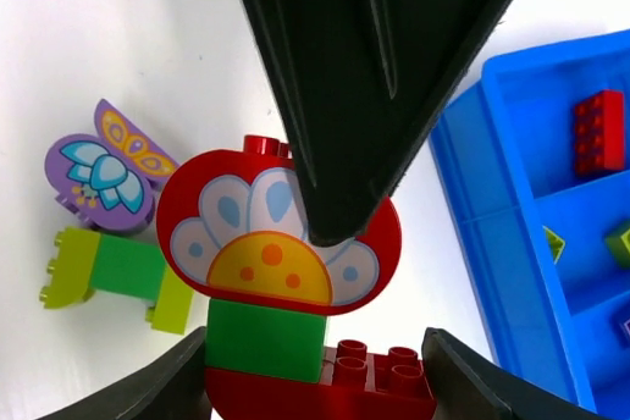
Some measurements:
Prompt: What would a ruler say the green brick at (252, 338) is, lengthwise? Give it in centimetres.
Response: 3.1 cm

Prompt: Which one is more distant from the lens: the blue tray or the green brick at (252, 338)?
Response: the blue tray

